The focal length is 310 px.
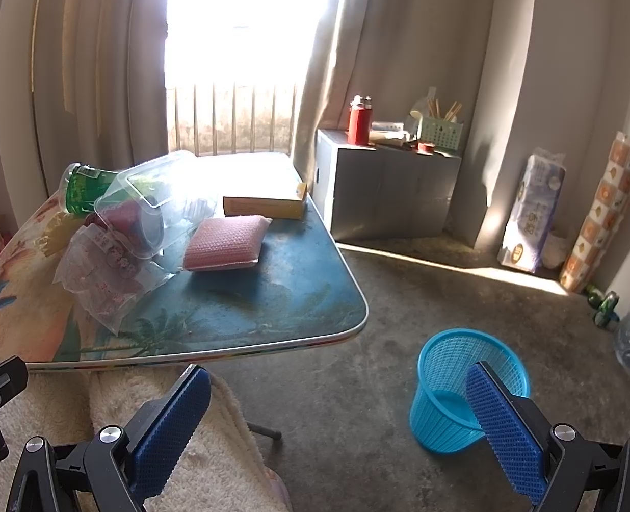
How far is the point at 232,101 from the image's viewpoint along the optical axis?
1275mm

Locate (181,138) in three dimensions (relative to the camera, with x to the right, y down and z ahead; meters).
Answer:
(-0.628, -0.554, 1.305)

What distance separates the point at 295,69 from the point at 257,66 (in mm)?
177

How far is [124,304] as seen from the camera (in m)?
0.27

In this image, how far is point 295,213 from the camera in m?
0.43

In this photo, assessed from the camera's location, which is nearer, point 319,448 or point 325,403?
point 319,448

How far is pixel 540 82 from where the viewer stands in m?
0.87

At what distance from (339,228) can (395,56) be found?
80.2cm

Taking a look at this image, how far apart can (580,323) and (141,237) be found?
4.695 feet

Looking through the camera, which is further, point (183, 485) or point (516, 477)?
point (183, 485)

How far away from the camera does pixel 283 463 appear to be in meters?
0.55

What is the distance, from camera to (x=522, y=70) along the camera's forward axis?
85.6 centimetres

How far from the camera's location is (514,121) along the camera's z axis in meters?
0.97

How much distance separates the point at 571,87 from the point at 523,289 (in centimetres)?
96.4

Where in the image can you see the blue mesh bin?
(457, 394)

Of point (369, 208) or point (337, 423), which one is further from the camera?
point (369, 208)

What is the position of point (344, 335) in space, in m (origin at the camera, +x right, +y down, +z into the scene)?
(0.025, 0.070, 0.268)

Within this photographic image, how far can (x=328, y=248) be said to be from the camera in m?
0.38
